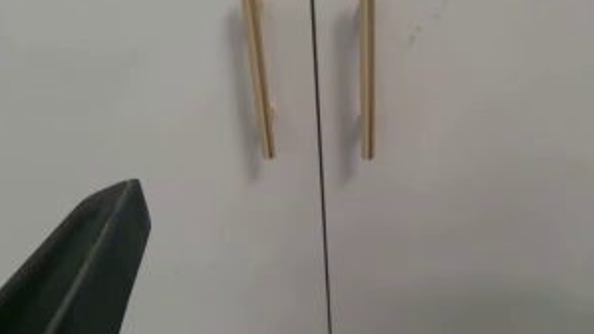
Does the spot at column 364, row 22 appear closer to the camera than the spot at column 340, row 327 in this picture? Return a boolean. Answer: true
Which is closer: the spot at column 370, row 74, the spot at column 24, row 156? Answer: the spot at column 370, row 74
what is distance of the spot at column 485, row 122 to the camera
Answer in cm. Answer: 49.1 cm
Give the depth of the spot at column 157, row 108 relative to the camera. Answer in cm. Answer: 50.3 cm
